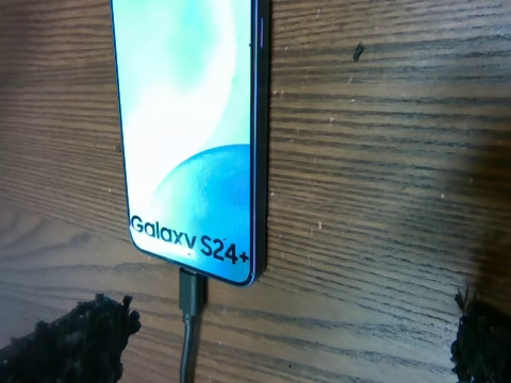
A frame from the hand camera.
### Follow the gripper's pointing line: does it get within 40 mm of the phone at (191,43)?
No.

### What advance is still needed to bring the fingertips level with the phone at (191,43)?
66 mm.

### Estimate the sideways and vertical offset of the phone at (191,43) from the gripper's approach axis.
Left by 39 mm, up by 68 mm.

